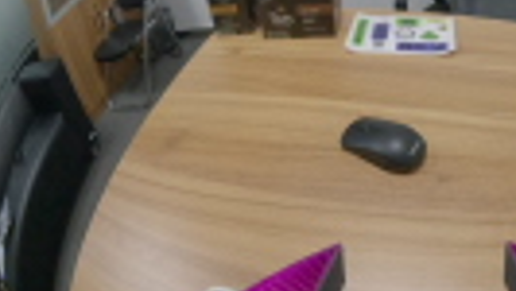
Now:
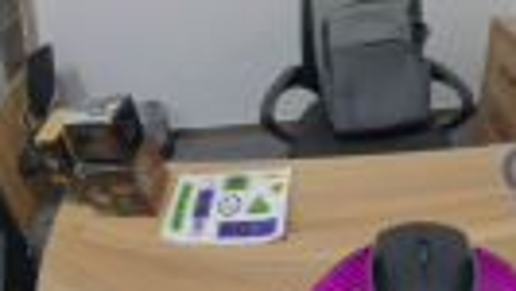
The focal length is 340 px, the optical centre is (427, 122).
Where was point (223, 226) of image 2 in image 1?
[401, 44]
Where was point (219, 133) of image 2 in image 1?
hidden
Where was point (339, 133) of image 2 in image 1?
hidden
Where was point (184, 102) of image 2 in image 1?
hidden
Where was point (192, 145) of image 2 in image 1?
hidden
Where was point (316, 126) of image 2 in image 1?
hidden
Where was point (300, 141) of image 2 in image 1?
hidden
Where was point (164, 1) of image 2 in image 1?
out of view
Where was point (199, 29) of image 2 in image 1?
out of view
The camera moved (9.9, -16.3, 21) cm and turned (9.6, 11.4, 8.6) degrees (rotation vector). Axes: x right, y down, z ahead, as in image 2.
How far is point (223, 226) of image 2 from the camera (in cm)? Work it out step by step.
Same point in image 1: (401, 44)
Lens distortion: too large to triangulate
Depth by eye ≈ 38.2 cm
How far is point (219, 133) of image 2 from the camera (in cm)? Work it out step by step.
Same point in image 1: hidden, so can't triangulate
Depth by eye ≈ 159.6 cm
